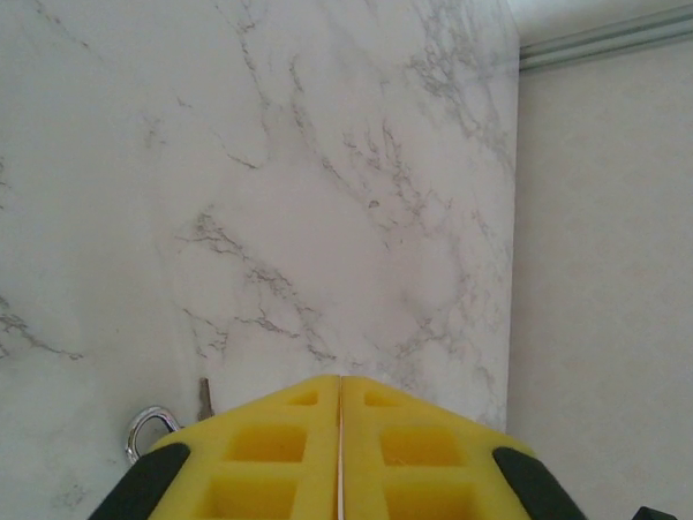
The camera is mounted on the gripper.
Operator: Could you work out the distance between the surface at (x=611, y=107) and the key blade @ (x=204, y=397) (cm)? A rough figure will do.
Robot: ~72 centimeters
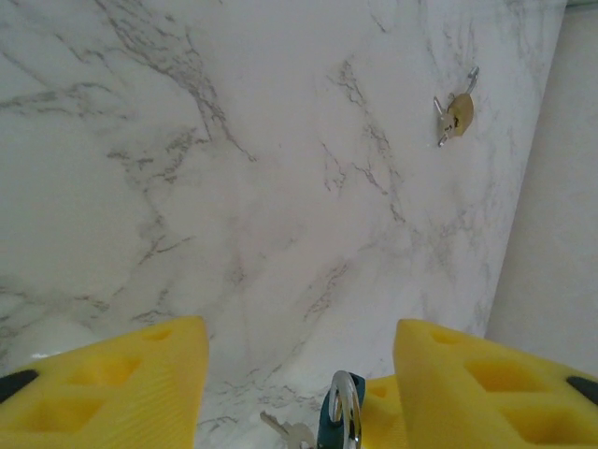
Operator: Could you work out the distance between the shackle @ (x=344, y=407) and the marble table @ (x=234, y=187) (cm)? A rough figure will do.
Robot: ~8 centimeters
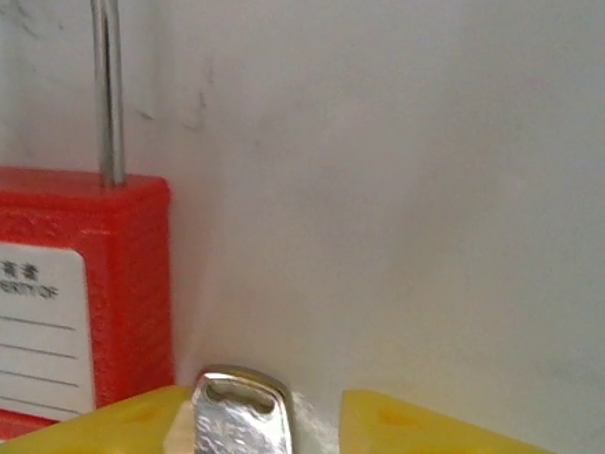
Operator: Could you work out the distance between the silver key @ (x=244, y=428) and the red padlock @ (x=39, y=296) (cm)? A rough figure will do.
Robot: ~5 centimeters
